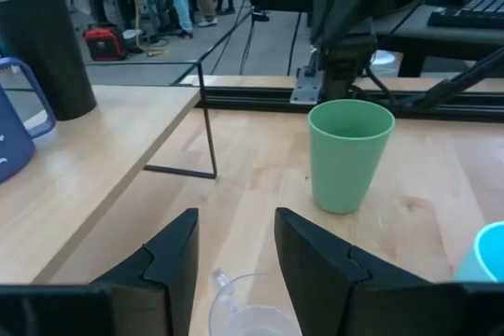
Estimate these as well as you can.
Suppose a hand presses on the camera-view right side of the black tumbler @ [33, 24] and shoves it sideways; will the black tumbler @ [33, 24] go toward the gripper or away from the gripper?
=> away from the gripper
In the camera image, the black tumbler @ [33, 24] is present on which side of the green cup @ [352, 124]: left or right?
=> left
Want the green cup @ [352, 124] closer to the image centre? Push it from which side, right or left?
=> right
